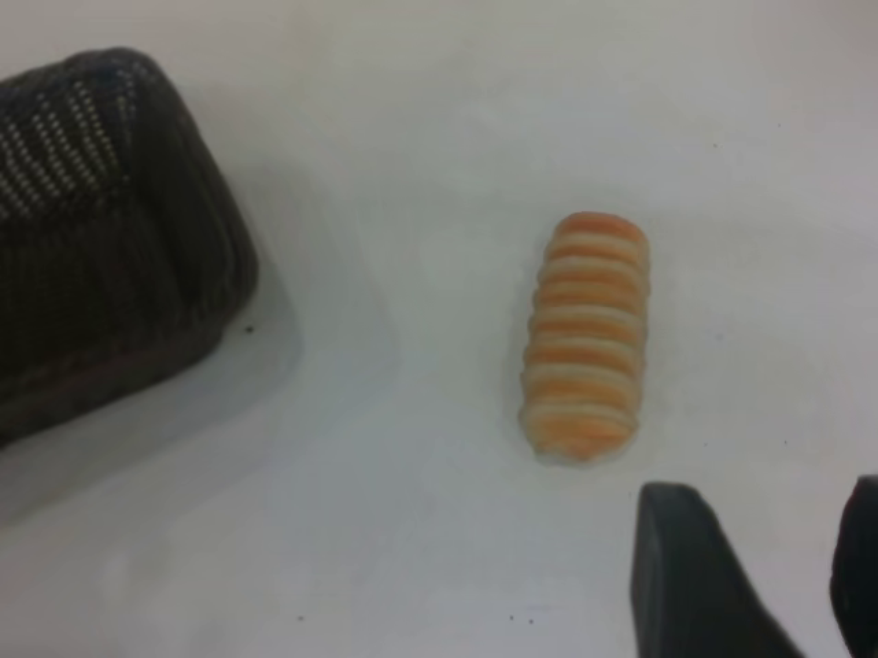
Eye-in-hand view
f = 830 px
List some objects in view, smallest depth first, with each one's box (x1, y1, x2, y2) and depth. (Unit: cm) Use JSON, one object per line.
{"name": "orange striped bread", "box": [521, 212, 649, 459], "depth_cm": 43.4}
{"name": "dark brown basket", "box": [0, 49, 258, 446], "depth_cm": 49.9}

